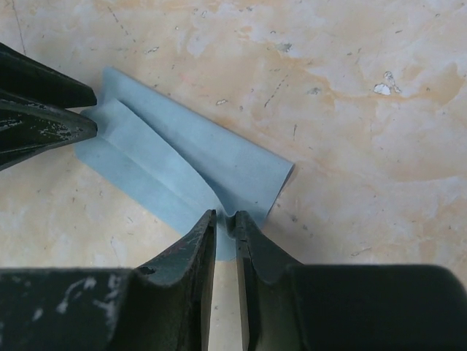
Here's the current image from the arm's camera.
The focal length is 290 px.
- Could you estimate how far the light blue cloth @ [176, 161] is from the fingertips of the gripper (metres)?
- It measures 0.04 metres.
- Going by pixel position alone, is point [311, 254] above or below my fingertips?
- In the image, point [311, 254] is below the fingertips.
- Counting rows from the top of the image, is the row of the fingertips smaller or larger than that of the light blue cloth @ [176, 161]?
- The row number is larger for the fingertips.
